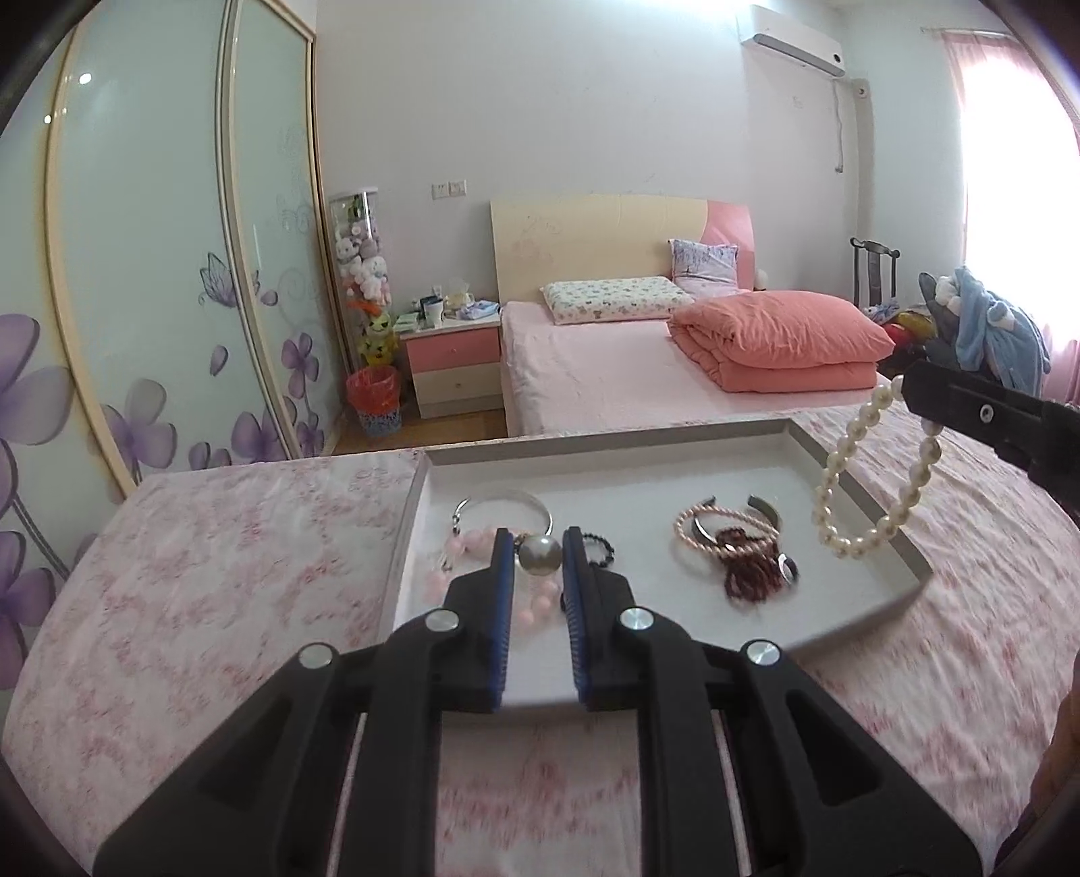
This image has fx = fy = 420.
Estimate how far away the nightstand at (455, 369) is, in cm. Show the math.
Physical span: about 46.1 cm
Edge pixels: (449, 319), (461, 413)
Span in pixels = sqrt((461 - 449)^2 + (413 - 319)^2) = 95 px
Distance from the camera = focal length * physical span / span in pixels = 420 * 46.1 / 95 = 203.8 cm
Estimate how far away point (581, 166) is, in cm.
180.0
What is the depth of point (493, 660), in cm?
7.0
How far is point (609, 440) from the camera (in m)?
0.329
